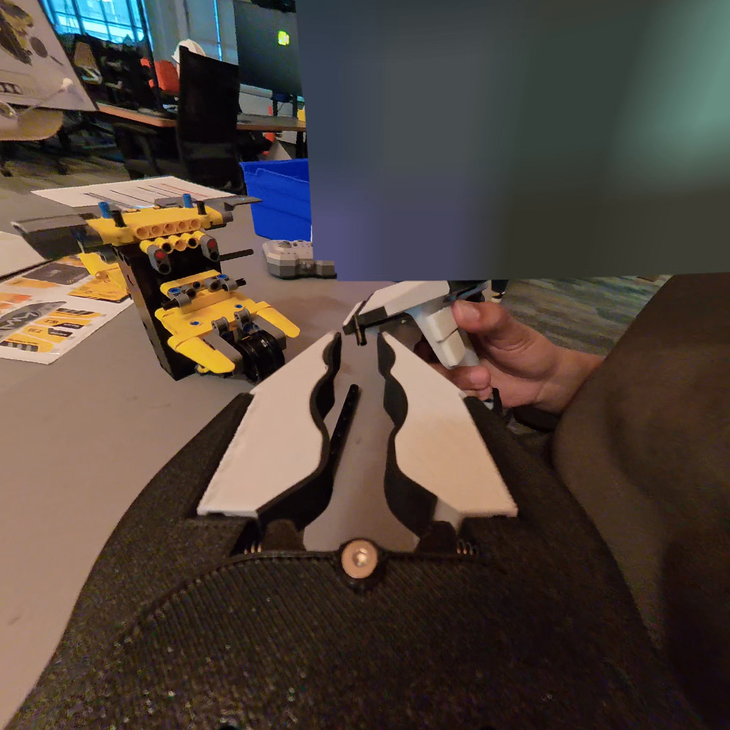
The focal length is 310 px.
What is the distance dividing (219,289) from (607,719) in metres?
0.237

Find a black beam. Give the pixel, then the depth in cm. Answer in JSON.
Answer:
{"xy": [343, 430], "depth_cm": 23.2}

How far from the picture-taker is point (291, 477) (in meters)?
0.070

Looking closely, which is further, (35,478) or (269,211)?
(269,211)

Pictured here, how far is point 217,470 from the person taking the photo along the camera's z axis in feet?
0.233

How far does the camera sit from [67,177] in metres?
2.812

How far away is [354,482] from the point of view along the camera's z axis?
207 mm

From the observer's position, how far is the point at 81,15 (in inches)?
175.27

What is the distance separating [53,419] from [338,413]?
19.4cm

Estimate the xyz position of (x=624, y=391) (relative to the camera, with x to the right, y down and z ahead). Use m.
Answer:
(0.176, 0.018, 0.207)

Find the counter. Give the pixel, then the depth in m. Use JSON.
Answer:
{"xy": [99, 434], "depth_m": 0.204}

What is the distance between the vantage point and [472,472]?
0.234 feet

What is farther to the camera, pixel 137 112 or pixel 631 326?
pixel 137 112

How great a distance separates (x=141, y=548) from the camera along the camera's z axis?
57 millimetres

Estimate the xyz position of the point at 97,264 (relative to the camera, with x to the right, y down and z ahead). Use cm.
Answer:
(-20.5, -7.7, 23.5)

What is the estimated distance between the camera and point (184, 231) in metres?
0.198

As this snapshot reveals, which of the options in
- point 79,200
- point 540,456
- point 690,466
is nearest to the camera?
point 690,466

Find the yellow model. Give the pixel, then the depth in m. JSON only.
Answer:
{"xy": [205, 292], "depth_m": 0.208}

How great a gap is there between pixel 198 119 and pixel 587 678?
92.70 inches

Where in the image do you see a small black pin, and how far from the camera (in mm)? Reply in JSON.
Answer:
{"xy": [359, 335], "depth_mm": 160}

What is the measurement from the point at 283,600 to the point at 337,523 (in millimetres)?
151
